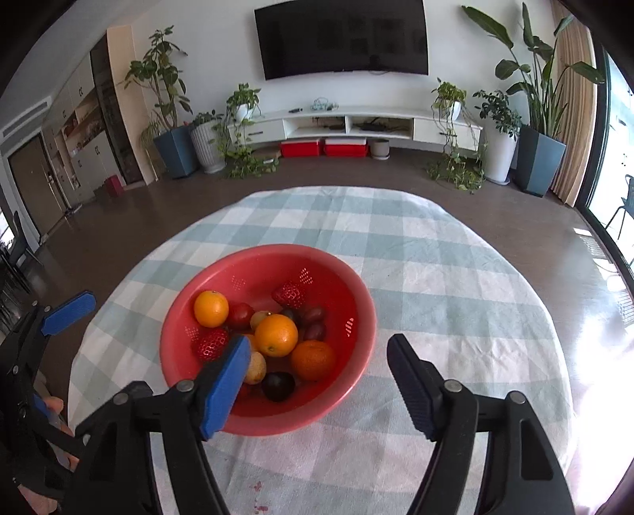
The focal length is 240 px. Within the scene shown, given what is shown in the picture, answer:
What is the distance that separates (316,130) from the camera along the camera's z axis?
1779 mm

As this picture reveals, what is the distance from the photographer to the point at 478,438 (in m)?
0.143

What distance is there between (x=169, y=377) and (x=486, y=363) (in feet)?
0.968

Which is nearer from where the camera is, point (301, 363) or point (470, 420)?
point (470, 420)

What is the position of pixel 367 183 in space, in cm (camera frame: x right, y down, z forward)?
(32.3, -60.2, 149.3)

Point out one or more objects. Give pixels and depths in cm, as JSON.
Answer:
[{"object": "red colander bowl", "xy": [262, 269], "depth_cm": 26.7}]

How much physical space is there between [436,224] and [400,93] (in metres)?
1.859

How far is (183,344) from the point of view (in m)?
0.199

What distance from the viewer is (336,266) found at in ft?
0.770

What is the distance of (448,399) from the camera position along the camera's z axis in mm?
65

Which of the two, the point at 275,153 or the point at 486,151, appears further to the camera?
the point at 275,153

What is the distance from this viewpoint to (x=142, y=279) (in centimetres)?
33.2

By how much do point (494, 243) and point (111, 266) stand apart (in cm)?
240.4

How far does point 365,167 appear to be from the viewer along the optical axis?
167.6cm

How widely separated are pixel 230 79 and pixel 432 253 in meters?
2.365

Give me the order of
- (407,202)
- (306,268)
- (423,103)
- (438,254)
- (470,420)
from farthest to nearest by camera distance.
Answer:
(423,103) > (407,202) > (438,254) > (306,268) > (470,420)

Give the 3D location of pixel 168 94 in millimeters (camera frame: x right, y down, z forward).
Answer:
(-1513, -1826, 1587)

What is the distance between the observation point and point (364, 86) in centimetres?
151.5
